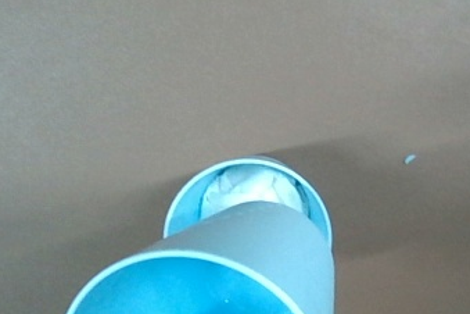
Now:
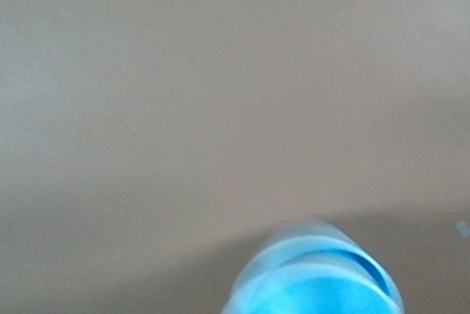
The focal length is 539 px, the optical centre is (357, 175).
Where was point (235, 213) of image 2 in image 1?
[173, 148]
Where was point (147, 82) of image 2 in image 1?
[74, 17]
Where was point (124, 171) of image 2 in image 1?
[57, 110]
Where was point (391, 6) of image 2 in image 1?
out of view
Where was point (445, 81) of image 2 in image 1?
[380, 4]
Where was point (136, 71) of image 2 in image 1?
[61, 6]
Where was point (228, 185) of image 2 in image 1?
[164, 120]
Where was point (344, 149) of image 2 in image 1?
[280, 78]
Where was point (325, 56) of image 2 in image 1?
out of view
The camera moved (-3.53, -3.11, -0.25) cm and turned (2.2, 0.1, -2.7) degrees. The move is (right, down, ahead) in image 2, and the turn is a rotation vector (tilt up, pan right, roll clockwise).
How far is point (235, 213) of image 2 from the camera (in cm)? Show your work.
Match in image 1: (173, 148)
Lens distortion: small
Corrected for the turn = (173, 148) rotated by (-2.2, -0.1, 2.7) degrees = (173, 160)
Shift in x = 173 − 235 = -62 px
Pixels from centre = 173 − 357 = -184 px
Depth = (focal length × move right − pixels from centre × move ahead) / shift = (539 × (-3.53) − (-184) × (-0.25)) / (-62) = (-1902.67 − 46) / (-62) = -1948.67 / (-62) = 31.4 cm
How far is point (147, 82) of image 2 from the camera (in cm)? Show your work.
Match in image 1: (74, 17)
Lens distortion: small
Corrected for the turn = (74, 17) rotated by (-2.2, -0.1, 2.7) degrees = (83, 26)
Shift in x = 83 − 147 = -64 px
Pixels from centre = 83 − 357 = -274 px
Depth = (focal length × move right − pixels from centre × move ahead) / shift = (539 × (-3.53) − (-274) × (-0.25)) / (-64) = (-1902.67 − 68.5) / (-64) = -1971.17 / (-64) = 30.8 cm
